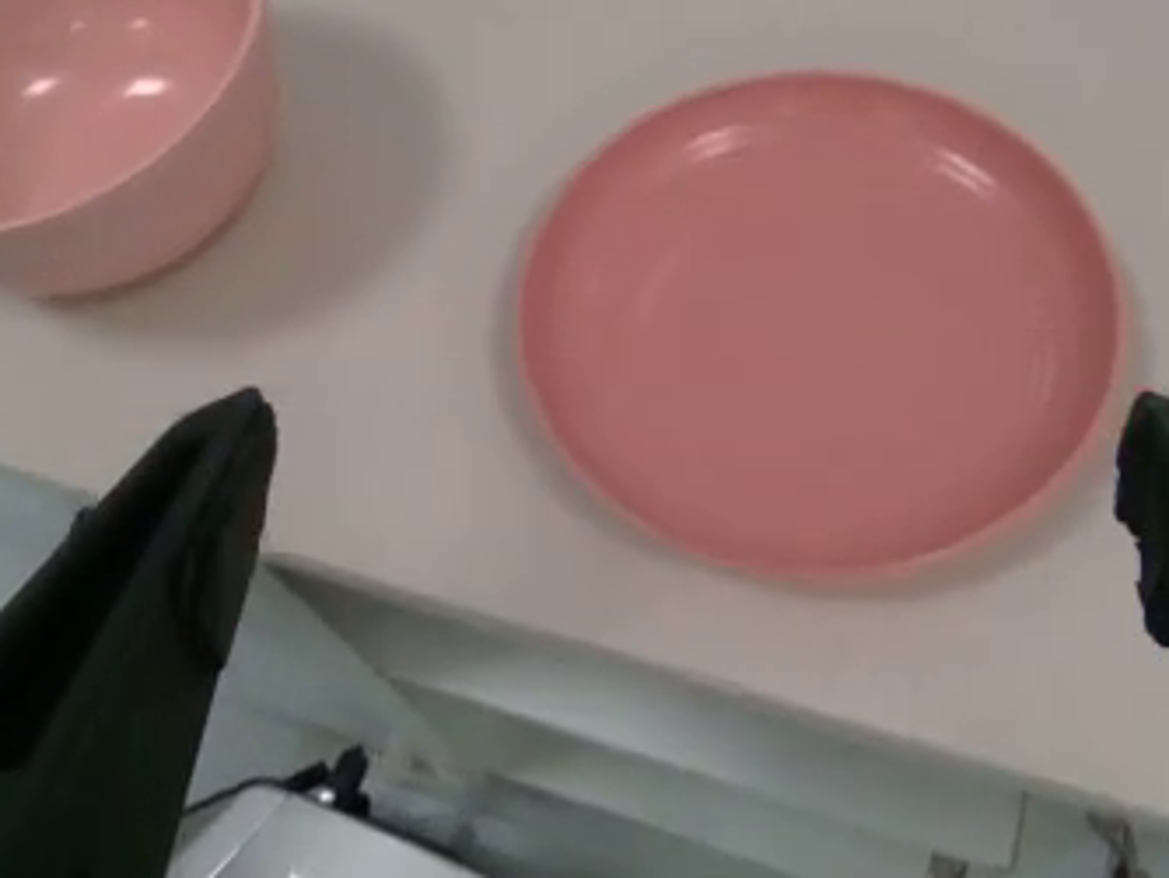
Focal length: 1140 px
Is the width of the plate near (x=827, y=320) greater than 10 in?
nope
For a robot that picked up the plate near (x=827, y=320), which way would it carry it to reach the bowl near (x=26, y=110), left or right in the frame?
left
To land on the bowl near (x=26, y=110), should the plate near (x=827, y=320) move up or down on screen?
up
